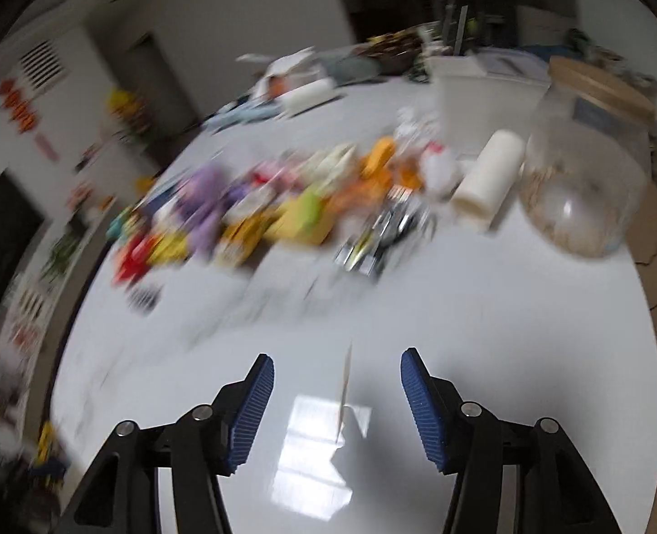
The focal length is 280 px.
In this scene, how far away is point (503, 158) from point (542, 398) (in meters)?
0.190

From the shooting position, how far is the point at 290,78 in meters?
0.467

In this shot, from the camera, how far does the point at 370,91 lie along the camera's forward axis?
1.534 ft

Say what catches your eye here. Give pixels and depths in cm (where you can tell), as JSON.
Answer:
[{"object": "table", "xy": [471, 337], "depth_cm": 16.0}, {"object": "white bin", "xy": [476, 93], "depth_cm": 20.1}, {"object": "wooden lid", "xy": [601, 89]}, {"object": "thin stick", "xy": [346, 378], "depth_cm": 17.1}, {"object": "white paper roll", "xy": [489, 178], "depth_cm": 18.9}]

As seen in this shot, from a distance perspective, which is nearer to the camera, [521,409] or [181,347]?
[521,409]

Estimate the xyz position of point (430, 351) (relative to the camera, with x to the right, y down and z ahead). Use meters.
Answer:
(0.066, 0.053, 0.165)

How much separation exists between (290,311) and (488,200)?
17.9 centimetres

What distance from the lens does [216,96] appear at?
310.1 centimetres

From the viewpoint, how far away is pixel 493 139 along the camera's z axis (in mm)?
205

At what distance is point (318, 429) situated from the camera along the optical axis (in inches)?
6.09

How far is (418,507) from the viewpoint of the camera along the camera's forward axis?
0.108 m

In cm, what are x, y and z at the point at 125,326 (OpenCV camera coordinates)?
(-25.5, 6.9, 27.5)

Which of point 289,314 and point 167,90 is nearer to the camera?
point 289,314

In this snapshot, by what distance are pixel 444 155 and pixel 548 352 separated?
0.174 meters

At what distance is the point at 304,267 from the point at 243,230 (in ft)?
0.228

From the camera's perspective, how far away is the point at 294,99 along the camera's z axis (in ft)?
1.496

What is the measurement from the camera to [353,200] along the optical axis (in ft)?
0.746

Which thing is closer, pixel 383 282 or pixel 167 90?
pixel 383 282
